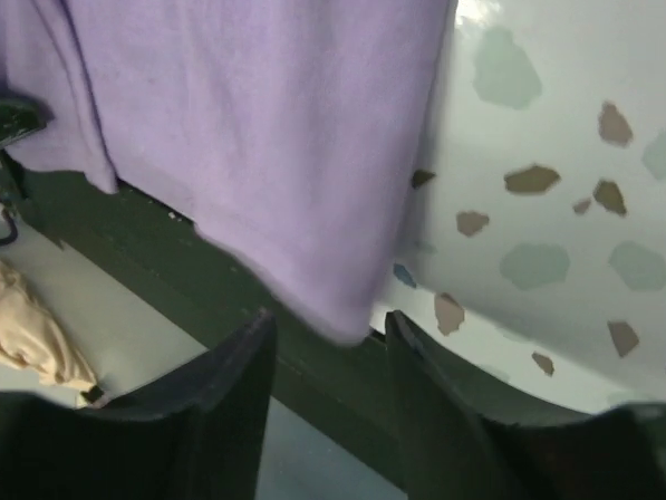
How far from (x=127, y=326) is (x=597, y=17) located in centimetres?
40.9

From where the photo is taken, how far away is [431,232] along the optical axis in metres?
0.144

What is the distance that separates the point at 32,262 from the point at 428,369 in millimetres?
540

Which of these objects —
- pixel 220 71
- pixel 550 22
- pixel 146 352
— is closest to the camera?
pixel 550 22

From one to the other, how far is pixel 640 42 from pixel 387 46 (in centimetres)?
5.7

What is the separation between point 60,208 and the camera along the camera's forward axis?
1.082 feet

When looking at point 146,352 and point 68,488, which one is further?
point 146,352

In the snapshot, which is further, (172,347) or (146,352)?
(146,352)

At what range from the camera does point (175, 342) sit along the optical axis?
341mm

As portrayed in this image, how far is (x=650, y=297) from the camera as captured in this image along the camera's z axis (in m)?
0.112

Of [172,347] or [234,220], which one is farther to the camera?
[172,347]

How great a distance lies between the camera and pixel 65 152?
0.257 meters

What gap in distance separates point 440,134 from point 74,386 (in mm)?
696

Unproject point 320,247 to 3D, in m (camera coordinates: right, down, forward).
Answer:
(-0.005, -0.001, 0.162)

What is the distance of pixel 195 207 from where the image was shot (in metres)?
0.214

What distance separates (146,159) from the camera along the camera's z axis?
225 millimetres

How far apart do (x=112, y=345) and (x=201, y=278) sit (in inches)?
11.52

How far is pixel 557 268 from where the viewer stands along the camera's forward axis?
0.124m

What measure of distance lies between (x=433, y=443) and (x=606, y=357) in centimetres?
7.8

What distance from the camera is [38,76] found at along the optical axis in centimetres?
22.6

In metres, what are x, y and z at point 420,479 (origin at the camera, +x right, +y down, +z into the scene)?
(0.019, 0.051, 0.096)

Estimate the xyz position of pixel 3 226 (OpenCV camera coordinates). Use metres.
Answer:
(-0.349, -0.025, 0.461)

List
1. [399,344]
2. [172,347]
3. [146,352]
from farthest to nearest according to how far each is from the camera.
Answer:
[146,352] → [172,347] → [399,344]
